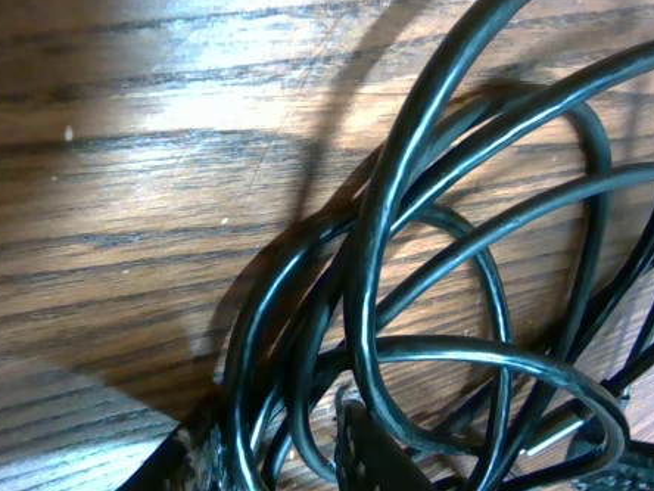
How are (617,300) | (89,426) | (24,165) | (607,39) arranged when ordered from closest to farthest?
(24,165)
(89,426)
(607,39)
(617,300)

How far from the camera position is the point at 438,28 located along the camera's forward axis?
0.081 meters

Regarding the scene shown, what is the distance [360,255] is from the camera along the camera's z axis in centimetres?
7.5

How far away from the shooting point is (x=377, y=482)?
0.062 meters

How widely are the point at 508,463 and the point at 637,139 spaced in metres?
0.094

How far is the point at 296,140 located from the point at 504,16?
35 millimetres

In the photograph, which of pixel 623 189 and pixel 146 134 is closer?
pixel 146 134

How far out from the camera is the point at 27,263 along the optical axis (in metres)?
0.063

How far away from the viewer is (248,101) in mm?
70

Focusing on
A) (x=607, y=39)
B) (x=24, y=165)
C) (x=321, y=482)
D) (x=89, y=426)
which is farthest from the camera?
(x=321, y=482)

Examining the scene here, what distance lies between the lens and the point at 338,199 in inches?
3.40

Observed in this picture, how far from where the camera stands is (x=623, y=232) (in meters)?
0.147

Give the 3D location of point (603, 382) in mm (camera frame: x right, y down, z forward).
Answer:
(103, 52, 188)

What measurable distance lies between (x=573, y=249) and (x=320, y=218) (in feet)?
0.281

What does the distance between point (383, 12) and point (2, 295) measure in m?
0.070

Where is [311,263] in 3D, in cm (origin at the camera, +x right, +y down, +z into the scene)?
(-0.3, 0.3, 8.9)

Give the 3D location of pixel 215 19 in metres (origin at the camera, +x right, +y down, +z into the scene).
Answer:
(-0.015, -0.030, 0.062)

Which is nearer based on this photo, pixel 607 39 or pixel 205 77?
pixel 205 77

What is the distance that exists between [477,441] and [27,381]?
12.6cm

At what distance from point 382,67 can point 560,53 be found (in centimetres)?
4.4

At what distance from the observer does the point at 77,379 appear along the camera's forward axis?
2.94 inches

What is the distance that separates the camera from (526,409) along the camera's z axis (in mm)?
143

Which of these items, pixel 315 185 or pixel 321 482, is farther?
pixel 321 482
